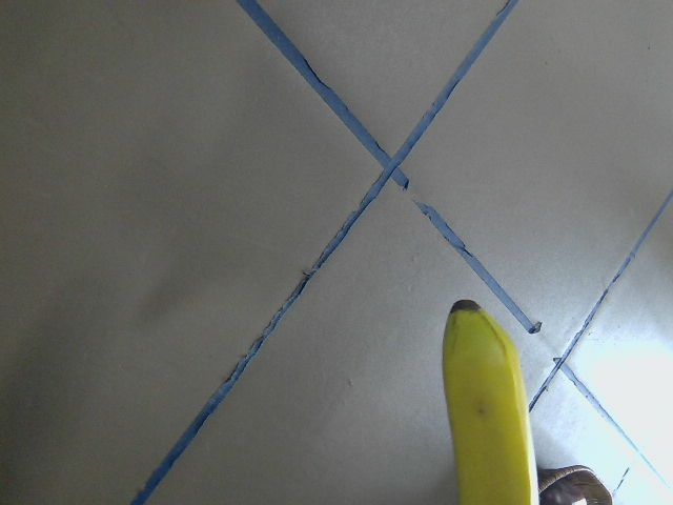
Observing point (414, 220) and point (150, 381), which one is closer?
point (150, 381)

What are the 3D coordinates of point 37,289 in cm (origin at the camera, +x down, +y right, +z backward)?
(2.0, -17.8, -29.0)

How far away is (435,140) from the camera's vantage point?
41.8 centimetres

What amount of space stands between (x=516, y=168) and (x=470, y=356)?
13.34 inches

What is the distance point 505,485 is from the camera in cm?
19.1

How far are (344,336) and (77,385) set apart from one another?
20.7 centimetres

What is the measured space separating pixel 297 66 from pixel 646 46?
0.436 m

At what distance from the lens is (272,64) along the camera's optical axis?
1.071ft

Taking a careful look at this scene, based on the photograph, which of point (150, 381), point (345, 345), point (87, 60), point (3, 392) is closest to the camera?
point (87, 60)

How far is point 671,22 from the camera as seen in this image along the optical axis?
55.5 centimetres

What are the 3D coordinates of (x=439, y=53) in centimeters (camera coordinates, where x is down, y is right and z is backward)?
(-16.3, 8.2, -39.5)

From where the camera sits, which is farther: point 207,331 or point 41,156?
point 207,331

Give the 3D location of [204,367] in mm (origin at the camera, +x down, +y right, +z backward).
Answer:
(83, -98, -363)

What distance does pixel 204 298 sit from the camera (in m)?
0.347

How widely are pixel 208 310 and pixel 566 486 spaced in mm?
567

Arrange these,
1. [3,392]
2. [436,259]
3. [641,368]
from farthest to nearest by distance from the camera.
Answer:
[641,368] > [436,259] > [3,392]

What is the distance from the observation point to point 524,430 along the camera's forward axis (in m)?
0.197

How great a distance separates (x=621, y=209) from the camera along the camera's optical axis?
0.608 m

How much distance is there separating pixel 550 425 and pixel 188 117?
61.2 centimetres

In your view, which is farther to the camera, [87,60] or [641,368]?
[641,368]

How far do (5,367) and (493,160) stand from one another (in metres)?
0.417

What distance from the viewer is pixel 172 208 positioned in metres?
0.318

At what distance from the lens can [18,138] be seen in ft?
0.866
